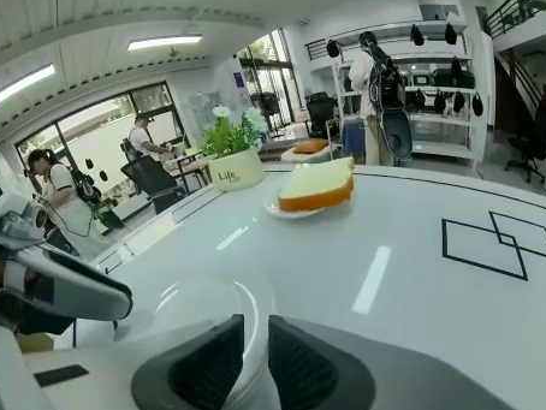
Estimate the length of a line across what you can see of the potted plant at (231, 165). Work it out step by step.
Physical size ≈ 14.1 cm
Opposite edges: (230, 189), (235, 123)
Size in the image = √((235 − 230)² + (189 − 123)²) = 66 px
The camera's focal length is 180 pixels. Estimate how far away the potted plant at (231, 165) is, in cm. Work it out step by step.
Depth = focal length × physical size ÷ size in the image = 180 × 14.1 ÷ 66 = 38.5 cm
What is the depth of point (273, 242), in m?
0.214
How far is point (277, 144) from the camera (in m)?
3.944
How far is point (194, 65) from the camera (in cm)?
334.1
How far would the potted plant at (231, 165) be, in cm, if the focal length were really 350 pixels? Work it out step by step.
Depth = focal length × physical size ÷ size in the image = 350 × 14.1 ÷ 66 = 74.8 cm
